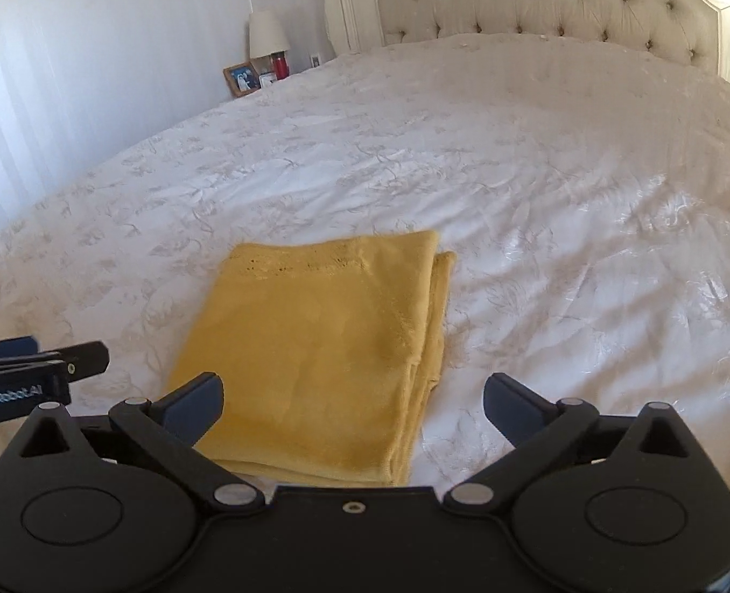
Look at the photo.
What's the depth to the point at (58, 371), in millimeters? Roughly is fine. ~138 millimetres
Which object, the yellow garment at pixel (322, 348) or the point at (482, 293), has more distance to the camera? The point at (482, 293)
Is the white bedspread at pixel (539, 212) nearer to the point the photo was taken from than the point at (336, 20)? Yes
Distance of the point at (201, 95) from the lens, in millimeters? Roughly is fine. ~1629 millimetres
quick q: the point at (76, 16) farther from cam than the point at (50, 367)? Yes
